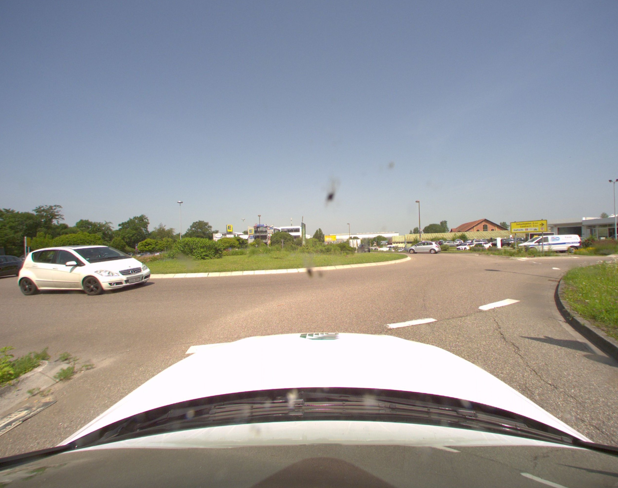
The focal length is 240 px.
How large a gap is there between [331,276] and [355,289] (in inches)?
98.2

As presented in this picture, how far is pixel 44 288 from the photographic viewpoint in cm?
818

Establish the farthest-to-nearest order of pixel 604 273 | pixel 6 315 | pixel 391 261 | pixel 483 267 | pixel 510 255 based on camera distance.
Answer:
pixel 510 255, pixel 391 261, pixel 483 267, pixel 604 273, pixel 6 315

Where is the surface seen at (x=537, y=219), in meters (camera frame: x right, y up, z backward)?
(19.08, 2.00, -19.27)

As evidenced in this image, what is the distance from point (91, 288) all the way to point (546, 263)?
73.4ft

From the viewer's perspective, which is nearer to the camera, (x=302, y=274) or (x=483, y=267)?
(x=302, y=274)

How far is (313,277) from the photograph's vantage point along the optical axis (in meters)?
9.70

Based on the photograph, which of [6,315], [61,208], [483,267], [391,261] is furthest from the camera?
[61,208]

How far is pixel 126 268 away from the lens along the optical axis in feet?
28.4

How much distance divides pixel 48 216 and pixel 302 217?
85.0 metres

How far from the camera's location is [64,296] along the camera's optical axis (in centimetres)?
782

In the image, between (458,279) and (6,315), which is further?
(458,279)

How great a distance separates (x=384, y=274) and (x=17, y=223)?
97124mm

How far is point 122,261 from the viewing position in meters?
8.92

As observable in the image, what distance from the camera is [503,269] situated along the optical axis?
11161 millimetres

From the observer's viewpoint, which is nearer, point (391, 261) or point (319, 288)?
point (319, 288)

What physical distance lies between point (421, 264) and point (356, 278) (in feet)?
21.8

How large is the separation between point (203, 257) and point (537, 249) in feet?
94.3

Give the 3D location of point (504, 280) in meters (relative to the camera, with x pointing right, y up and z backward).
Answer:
(6.98, -1.29, -8.30)

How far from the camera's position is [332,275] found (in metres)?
9.87

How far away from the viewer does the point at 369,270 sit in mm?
11208

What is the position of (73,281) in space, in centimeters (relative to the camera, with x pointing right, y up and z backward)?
(-753, -117, -784)

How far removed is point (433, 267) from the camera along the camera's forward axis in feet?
39.9
